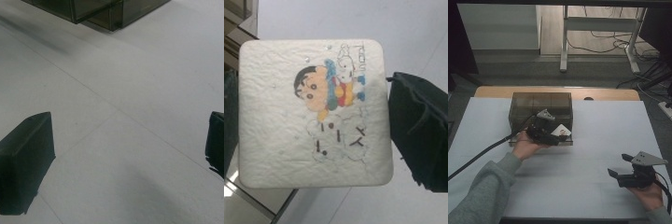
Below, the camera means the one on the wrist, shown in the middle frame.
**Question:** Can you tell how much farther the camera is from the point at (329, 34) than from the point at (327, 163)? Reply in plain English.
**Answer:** That's about 15.7 cm.

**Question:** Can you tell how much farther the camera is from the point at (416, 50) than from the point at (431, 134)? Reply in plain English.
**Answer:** That's about 20.1 cm.

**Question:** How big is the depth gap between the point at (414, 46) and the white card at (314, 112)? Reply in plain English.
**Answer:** The point at (414, 46) is farther by 18.2 cm.

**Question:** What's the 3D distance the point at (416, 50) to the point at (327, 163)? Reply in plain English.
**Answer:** I'd say 21.9 cm.

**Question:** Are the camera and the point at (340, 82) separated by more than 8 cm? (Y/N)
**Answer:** Y

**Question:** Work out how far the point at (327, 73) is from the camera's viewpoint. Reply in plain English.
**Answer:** Approximately 11.2 cm.

